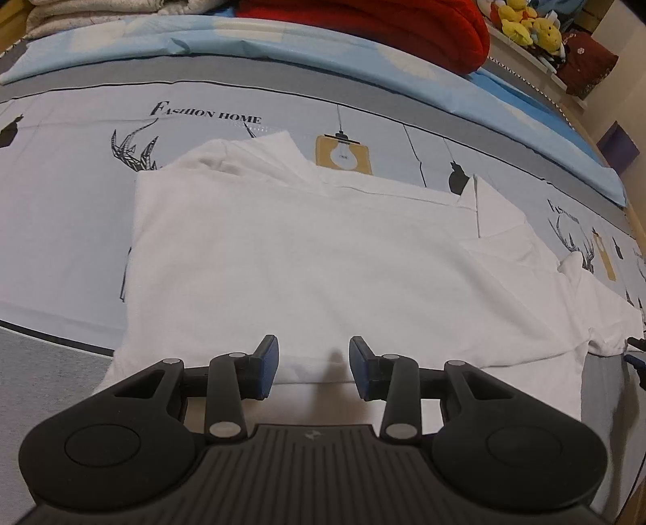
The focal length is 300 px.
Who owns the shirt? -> Can't tell from the photo.
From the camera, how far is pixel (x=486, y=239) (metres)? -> 0.305 meters.
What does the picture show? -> A white garment lies spread out on a patterned bed sheet, with a black gripper in the foreground.
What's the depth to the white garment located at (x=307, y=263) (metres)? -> 0.231 meters.
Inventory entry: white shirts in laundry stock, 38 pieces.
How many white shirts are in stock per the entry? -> The entry lists 38 pieces.
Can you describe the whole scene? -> A white collared garment is laid out on a bed covered with a grey and white sheet printed with antlers and hanging lamps. Folded bedding, including a red piece, sits at the far side, with yellow plush toys near the top right corner. Black gripper jaws reach in from the bottom, and part of another dark device shows at the right edge.
